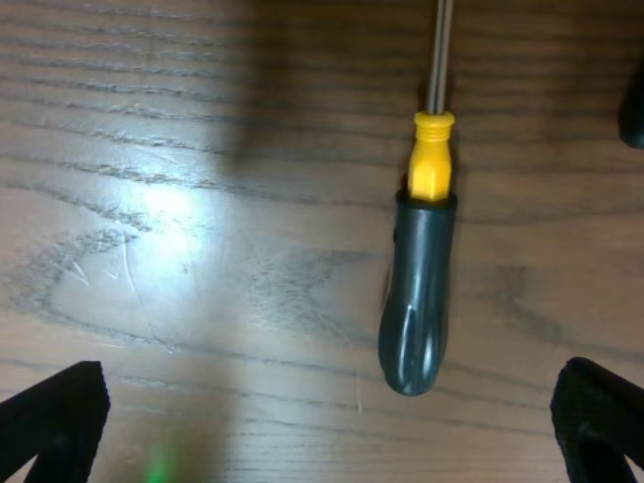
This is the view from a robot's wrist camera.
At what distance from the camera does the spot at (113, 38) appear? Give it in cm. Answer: 11.3 cm or so.
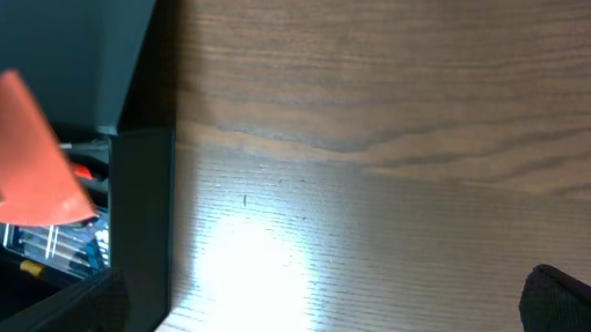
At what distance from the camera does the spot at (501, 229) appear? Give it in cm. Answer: 29.0 cm or so.
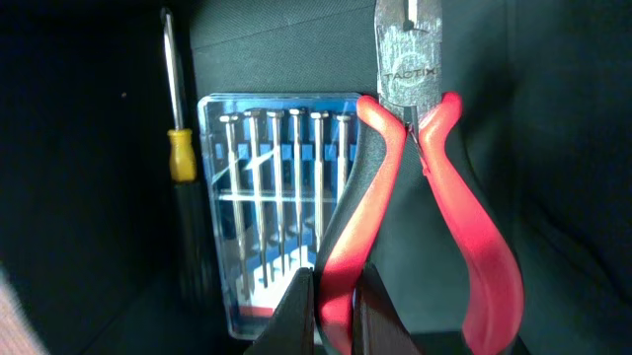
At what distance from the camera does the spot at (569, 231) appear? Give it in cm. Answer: 11.1 cm or so.
